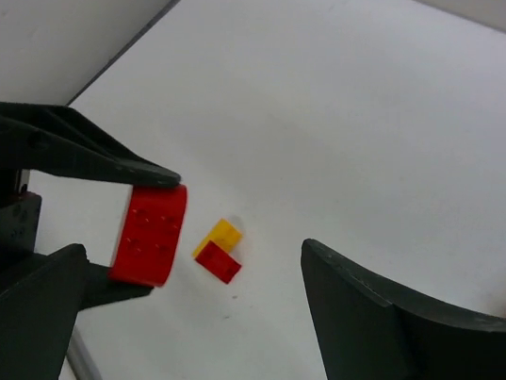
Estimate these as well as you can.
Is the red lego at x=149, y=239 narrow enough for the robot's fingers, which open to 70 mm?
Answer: Yes.
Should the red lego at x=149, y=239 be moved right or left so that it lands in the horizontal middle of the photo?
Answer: right
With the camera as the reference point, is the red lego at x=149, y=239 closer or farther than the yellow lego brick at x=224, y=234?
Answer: closer
